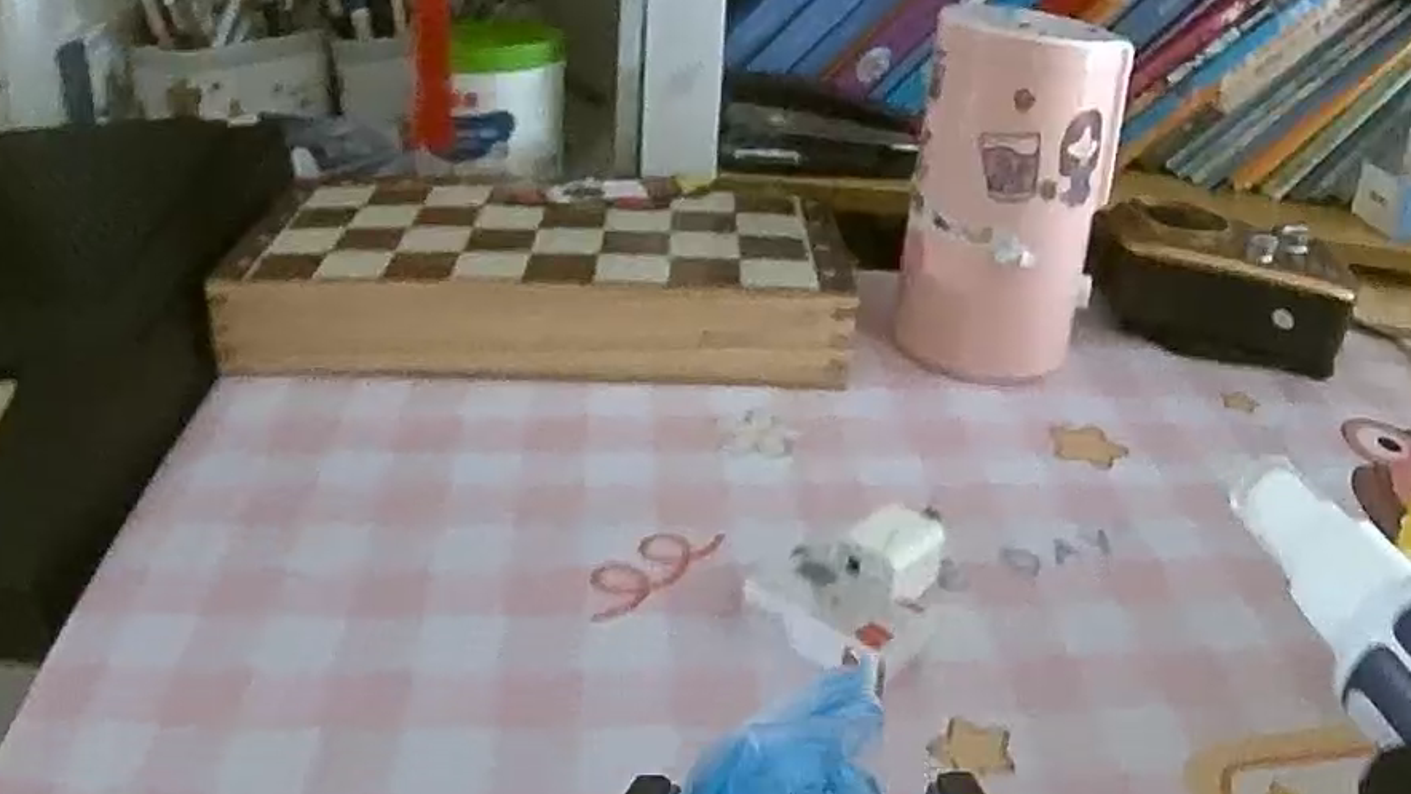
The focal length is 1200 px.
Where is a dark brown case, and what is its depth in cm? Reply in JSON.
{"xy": [1226, 293], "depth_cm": 58.4}
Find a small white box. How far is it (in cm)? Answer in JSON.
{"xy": [867, 572], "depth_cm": 39.0}
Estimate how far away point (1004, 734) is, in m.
0.36
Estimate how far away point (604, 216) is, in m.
0.56
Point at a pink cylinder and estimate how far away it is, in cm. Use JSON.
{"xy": [1011, 197], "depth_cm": 50.4}
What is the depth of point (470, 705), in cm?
34.3
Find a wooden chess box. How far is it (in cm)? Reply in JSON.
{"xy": [532, 285], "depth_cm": 49.0}
